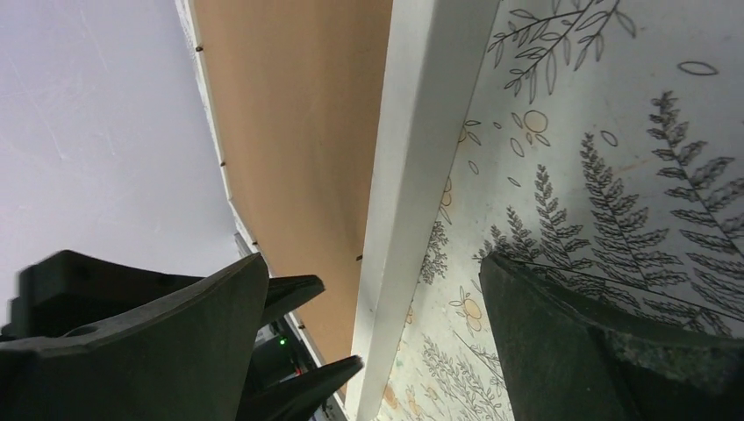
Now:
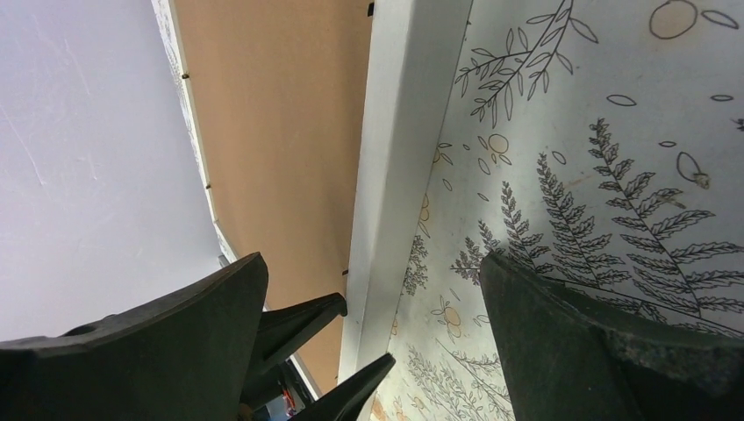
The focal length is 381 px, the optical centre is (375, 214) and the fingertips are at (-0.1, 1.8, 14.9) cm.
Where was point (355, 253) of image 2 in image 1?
[370, 240]
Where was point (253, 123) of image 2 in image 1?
[266, 98]
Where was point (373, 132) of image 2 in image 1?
[392, 108]
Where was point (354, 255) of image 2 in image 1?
[368, 242]
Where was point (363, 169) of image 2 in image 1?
[381, 149]
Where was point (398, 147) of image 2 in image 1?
[420, 125]
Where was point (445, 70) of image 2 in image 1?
[477, 36]
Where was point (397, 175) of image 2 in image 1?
[418, 158]
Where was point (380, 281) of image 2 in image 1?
[396, 268]
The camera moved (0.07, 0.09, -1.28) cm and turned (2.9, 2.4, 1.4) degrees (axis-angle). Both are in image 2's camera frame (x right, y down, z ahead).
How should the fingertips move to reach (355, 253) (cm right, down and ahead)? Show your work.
In image 1: (370, 240)
Lens distortion: small
Corrected for the turn = (370, 240) rotated by (-2.9, -2.4, -1.4) degrees = (355, 260)
Shift in y = 260 − 253 = 7 px, too small to triangulate
Depth ≈ 19.4 cm
Right of the camera = (x − centre x) × depth / focal length = (355 − 375) × 19.4 / 381 = -1.0 cm
Down from the camera = (y − centre y) × depth / focal length = (253 − 214) × 19.4 / 381 = 2.0 cm
From the fingertips = (right, down, depth) − fingertips = (-1.0, 2.0, 19.4) − (-0.1, 1.8, 14.9) = (-0.9, 0.2, 4.5) cm
Is that point where the fingertips would close? no
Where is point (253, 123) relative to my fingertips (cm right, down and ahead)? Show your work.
In image 1: (266, 98)
Lens distortion: small
Corrected for the turn = (266, 98) rotated by (-2.9, -2.4, -1.4) degrees = (248, 120)
Shift in x = 248 − 253 = -5 px, too small to triangulate
Depth ≈ 30.9 cm
Right of the camera ≈ -10.0 cm
Down from the camera ≈ -7.5 cm
From the fingertips = (right, down, depth) − fingertips = (-10.0, -7.5, 30.9) − (-0.1, 1.8, 14.9) = (-9.9, -9.3, 16.0) cm
Is that point where the fingertips would close? no
